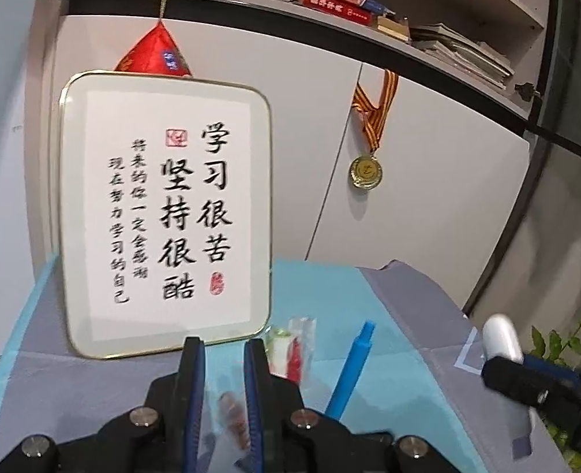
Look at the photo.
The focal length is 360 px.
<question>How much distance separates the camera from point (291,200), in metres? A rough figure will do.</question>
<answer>The depth is 0.66 m.</answer>
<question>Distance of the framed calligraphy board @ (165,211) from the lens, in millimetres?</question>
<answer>It's 279 mm away.</answer>
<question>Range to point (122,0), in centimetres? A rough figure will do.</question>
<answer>44 cm, roughly.</answer>
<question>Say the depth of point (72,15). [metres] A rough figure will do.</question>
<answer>About 0.41 m from the camera.</answer>
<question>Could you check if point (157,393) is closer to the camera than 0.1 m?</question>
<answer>Yep</answer>
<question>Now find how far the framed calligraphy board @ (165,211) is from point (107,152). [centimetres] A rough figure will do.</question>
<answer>Close to 7 cm.</answer>
